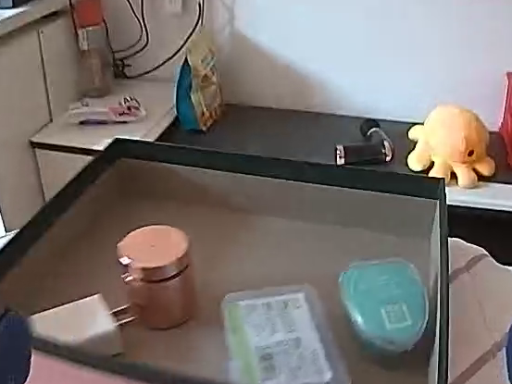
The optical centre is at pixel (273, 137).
<question>Where would the copper-lidded jar be in the camera's coordinate system (x right, y down, z forward)? Give x, y, z in millimeters.</question>
<answer>-68, 67, 345</answer>
